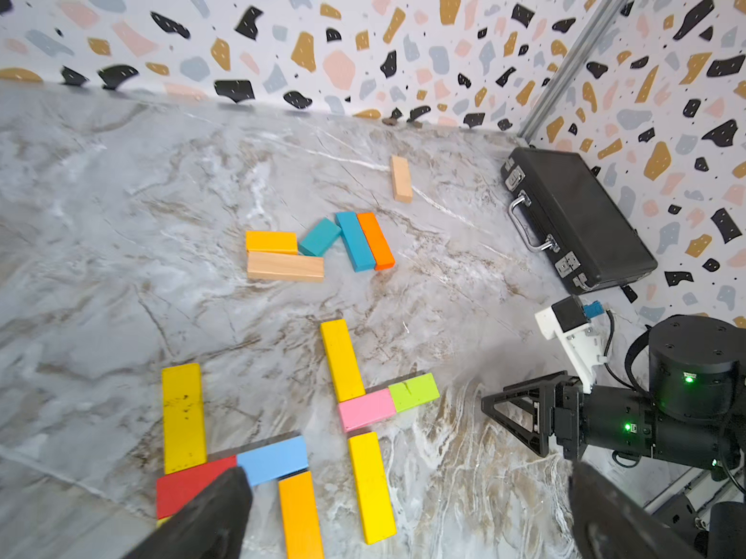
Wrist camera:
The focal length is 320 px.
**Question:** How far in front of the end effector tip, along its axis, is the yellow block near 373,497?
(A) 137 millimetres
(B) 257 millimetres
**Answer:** (A) 137 millimetres

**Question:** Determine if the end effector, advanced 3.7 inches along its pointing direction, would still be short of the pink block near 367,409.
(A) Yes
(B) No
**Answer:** (A) Yes

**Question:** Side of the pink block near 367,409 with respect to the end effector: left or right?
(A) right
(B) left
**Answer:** (B) left

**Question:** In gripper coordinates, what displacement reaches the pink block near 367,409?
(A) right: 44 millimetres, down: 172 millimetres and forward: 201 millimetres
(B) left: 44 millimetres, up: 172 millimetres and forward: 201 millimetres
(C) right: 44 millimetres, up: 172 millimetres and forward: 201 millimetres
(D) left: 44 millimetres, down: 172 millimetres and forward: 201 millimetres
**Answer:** (D) left: 44 millimetres, down: 172 millimetres and forward: 201 millimetres

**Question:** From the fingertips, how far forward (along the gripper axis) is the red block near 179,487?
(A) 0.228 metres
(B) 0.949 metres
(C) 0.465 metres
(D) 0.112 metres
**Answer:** (D) 0.112 metres

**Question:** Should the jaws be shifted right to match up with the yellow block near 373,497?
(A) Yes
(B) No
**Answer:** (B) No

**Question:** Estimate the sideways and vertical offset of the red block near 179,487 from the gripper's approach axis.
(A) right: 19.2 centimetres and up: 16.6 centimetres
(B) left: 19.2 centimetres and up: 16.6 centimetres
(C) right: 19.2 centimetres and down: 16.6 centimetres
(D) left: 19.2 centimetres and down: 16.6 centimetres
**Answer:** (D) left: 19.2 centimetres and down: 16.6 centimetres

